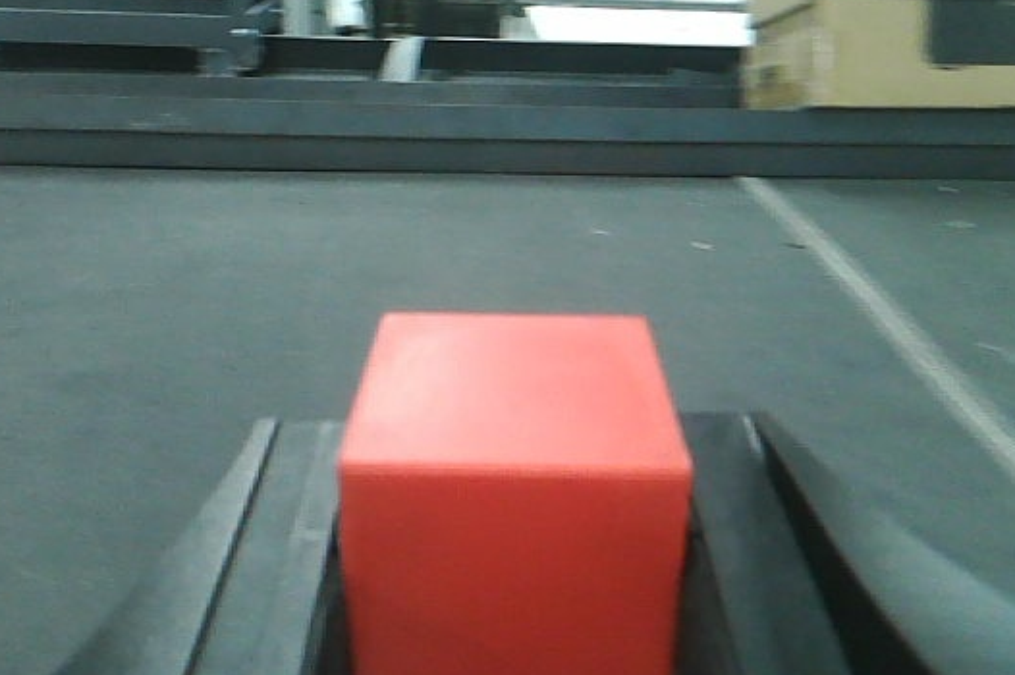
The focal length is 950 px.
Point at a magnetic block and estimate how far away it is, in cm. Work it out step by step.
Position in the image: (514, 531)
Endpoints: (340, 513), (691, 513)
Span in pixels = 691 − 340 = 351 px
True span ≈ 3.3 cm
Depth = focal length × true span ÷ span in pixels = 950 × 3.3 ÷ 351 = 8.9 cm
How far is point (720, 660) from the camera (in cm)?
7.9
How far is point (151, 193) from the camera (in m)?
0.983
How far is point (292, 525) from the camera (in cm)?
9.1
